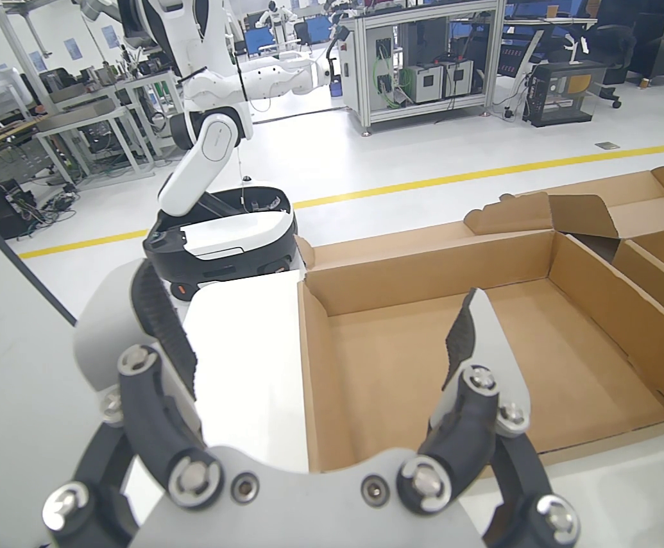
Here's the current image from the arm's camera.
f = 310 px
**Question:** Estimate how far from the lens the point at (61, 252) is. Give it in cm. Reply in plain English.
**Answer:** Seen from the camera, the point at (61, 252) lies at a depth of 210.7 cm.

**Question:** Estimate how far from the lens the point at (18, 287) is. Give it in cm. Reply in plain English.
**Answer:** Seen from the camera, the point at (18, 287) lies at a depth of 39.7 cm.

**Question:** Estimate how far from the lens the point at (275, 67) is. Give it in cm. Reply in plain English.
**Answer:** Seen from the camera, the point at (275, 67) lies at a depth of 95.3 cm.

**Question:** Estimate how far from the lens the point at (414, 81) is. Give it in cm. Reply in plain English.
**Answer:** Seen from the camera, the point at (414, 81) lies at a depth of 282.6 cm.

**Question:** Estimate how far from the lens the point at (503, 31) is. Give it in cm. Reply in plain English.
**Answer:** Seen from the camera, the point at (503, 31) lies at a depth of 260.0 cm.

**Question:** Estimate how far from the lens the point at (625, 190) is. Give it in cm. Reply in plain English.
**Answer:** Seen from the camera, the point at (625, 190) lies at a depth of 56.1 cm.

